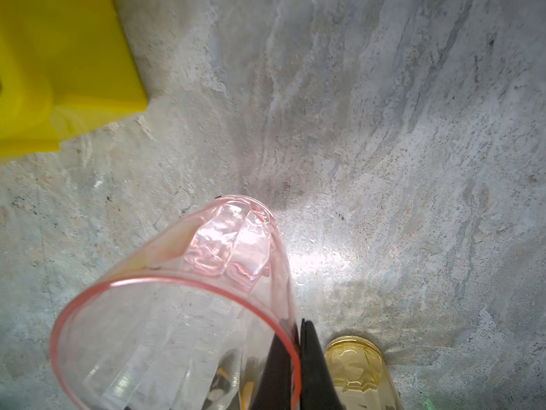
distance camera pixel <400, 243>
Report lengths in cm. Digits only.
18.7
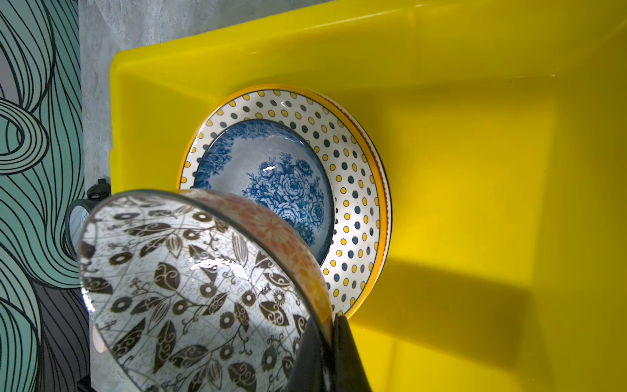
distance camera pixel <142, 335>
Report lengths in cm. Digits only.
12.6
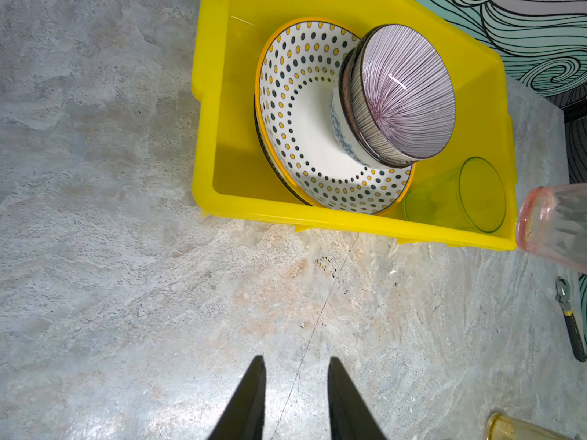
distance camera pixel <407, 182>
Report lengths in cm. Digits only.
28.8
